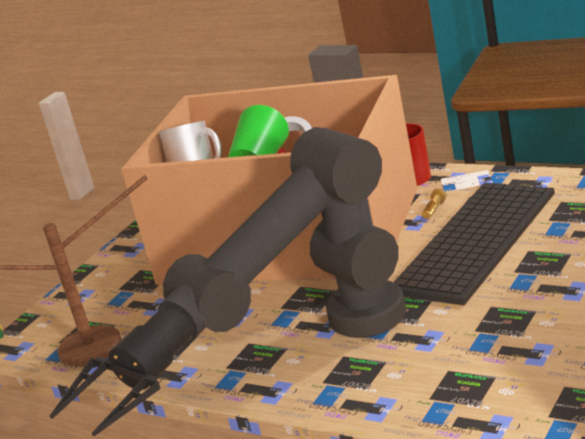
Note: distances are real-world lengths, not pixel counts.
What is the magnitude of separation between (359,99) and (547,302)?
0.541 metres

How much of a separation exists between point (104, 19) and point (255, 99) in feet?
14.162

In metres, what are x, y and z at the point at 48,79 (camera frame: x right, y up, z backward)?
(-1.133, 0.653, -5.533)

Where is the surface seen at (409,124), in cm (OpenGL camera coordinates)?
(21.3, 17.3, -216.9)

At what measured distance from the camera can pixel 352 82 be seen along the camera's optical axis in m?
2.059

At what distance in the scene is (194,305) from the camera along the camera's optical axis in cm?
164.7

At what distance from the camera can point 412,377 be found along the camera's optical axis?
162.6cm

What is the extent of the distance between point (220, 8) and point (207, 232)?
4192 mm

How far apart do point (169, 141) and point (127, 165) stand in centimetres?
9.8

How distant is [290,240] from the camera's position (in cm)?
167.9

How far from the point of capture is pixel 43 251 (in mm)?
3873

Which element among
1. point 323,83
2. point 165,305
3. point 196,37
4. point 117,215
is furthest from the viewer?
point 196,37

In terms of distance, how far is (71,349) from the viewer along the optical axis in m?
1.856

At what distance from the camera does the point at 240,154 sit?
6.302ft

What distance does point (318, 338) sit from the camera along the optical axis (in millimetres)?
1762

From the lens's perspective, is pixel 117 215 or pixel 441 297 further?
pixel 117 215

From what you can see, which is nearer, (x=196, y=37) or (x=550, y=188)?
(x=550, y=188)
